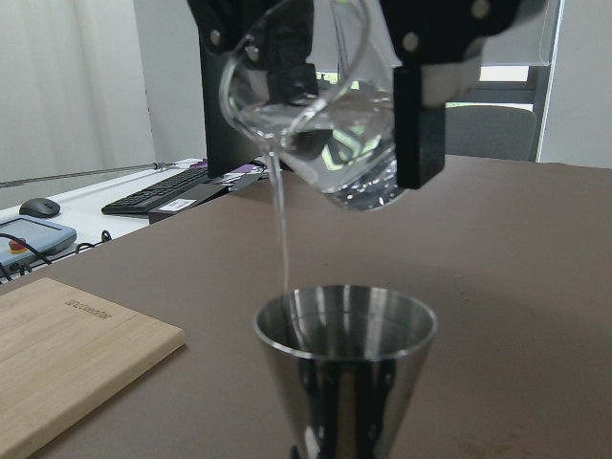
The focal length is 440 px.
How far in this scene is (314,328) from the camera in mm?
208

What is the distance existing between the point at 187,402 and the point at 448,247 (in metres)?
0.436

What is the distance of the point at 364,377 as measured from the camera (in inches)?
5.96

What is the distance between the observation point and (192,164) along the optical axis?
164.6cm

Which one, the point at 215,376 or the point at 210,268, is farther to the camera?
the point at 210,268

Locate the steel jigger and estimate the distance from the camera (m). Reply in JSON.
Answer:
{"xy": [346, 364], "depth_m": 0.147}

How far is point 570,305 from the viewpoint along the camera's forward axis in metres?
0.495

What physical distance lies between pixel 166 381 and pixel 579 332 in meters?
0.405

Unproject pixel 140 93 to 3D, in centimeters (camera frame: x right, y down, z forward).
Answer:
(-83.5, -69.7, 223.2)

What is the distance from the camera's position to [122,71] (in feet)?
7.332

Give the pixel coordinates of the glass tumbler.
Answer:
(325, 125)

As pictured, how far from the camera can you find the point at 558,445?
0.320 metres

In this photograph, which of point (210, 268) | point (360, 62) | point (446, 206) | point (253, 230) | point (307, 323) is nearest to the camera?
point (360, 62)

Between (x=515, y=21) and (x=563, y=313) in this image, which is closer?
(x=515, y=21)

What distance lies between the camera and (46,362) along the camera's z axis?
39.6 centimetres

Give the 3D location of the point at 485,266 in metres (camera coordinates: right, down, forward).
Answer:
(0.238, 0.046, 0.592)

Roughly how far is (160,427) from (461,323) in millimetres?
308

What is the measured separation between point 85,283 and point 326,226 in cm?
37.1

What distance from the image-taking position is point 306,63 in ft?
0.509
